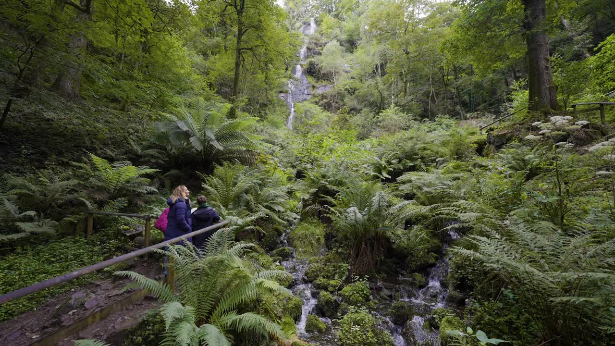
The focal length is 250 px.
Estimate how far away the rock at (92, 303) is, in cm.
323.8
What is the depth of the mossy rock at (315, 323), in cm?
379.7
